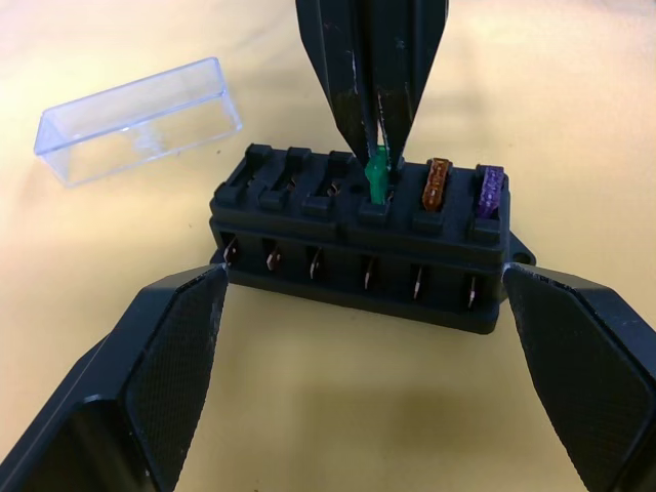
What's the range from the camera to the surface at [377, 390], in inches? Answer: 4.7
What is the distance between the camera and the green fuse at [378, 176], in inches? Answer: 4.8
What depth would a depth sensor at the camera report for the surface at [351, 369], in inches? Answer: 4.9
If you stretched a string from the surface at [441, 296] straight to the green fuse at [378, 176], how long would it be, in inches? Answer: 1.6
